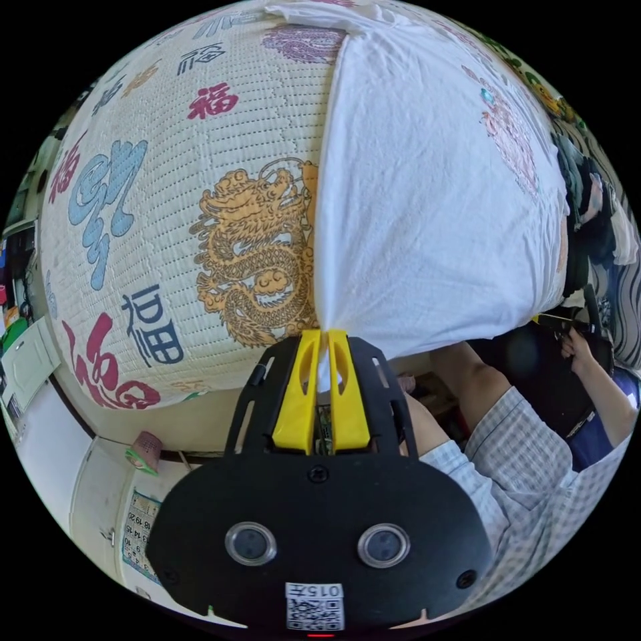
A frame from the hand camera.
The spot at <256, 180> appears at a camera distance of 4.6 inches.
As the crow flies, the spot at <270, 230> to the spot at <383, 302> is 4.8 inches.
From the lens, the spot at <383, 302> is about 6.9 inches away.
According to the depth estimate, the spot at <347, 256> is 6.0 inches from the camera.
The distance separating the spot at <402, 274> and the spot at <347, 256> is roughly 2.3 inches.
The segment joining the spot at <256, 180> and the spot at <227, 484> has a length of 7.2 inches.
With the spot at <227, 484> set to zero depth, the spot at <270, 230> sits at 3.8 inches.
